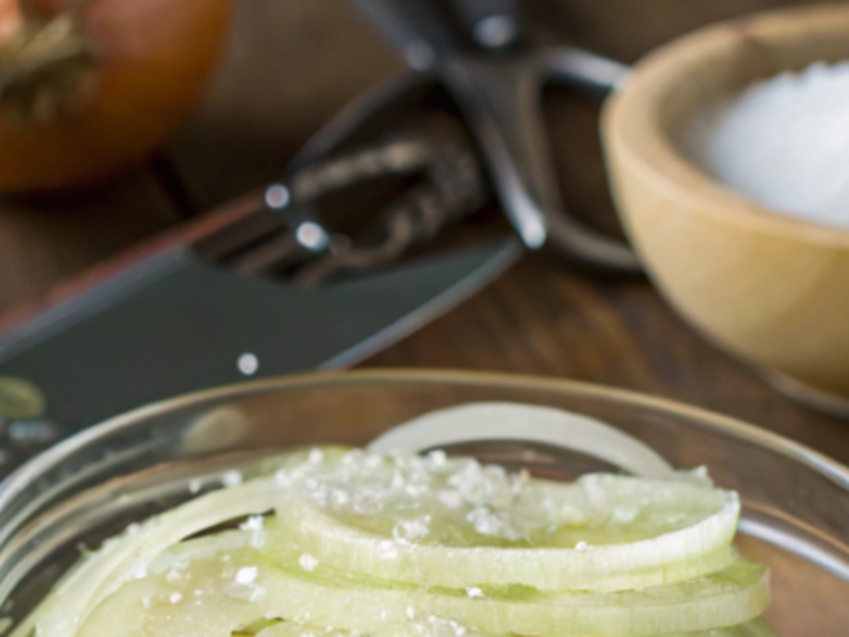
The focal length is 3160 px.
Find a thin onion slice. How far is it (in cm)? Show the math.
Pixel: (516, 605)
Endpoints: (258, 596), (765, 605)
Size in pixels = sqrt((765 - 258)^2 + (605 - 596)^2) = 507 px
Actual size ≈ 7.0 cm
Distance from the camera = focal length * actual size / size in pixels = 3160 * 7.0 / 507 = 43.6 cm
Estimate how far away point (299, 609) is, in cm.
44.1
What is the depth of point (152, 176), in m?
0.72
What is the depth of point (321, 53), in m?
0.78
